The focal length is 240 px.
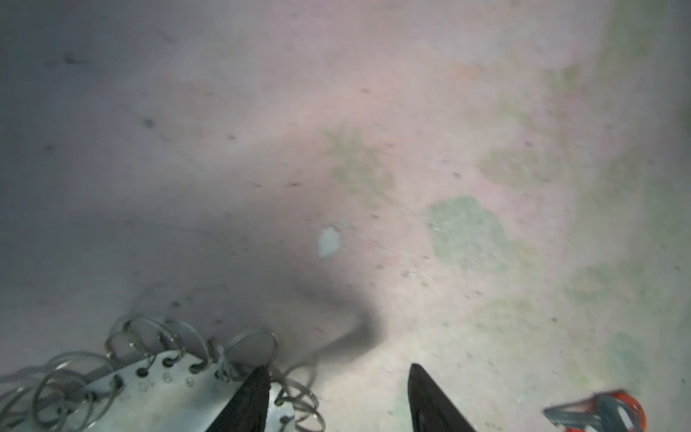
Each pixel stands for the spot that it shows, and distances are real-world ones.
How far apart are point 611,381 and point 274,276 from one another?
0.205 metres

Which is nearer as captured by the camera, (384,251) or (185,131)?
(185,131)

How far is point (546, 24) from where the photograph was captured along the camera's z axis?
0.330 ft

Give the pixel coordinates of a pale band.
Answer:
(156, 388)

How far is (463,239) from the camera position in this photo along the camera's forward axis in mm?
109

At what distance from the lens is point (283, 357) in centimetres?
10.1

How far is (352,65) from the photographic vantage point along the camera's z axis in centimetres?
8.9

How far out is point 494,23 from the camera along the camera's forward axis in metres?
0.097

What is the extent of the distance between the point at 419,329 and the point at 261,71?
0.385ft

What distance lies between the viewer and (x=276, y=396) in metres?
0.103

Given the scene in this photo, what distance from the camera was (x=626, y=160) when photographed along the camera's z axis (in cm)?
11.9

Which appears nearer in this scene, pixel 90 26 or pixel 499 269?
pixel 90 26

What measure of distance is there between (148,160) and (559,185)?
17.1cm

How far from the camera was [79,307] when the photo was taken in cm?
8.3

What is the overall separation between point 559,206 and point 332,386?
0.133m

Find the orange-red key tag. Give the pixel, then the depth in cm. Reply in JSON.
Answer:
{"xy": [613, 408], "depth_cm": 14.2}

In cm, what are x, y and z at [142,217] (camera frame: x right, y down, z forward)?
(-6.7, -0.5, 8.3)

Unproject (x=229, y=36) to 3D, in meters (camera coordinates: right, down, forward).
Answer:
(-0.036, -0.060, 0.080)
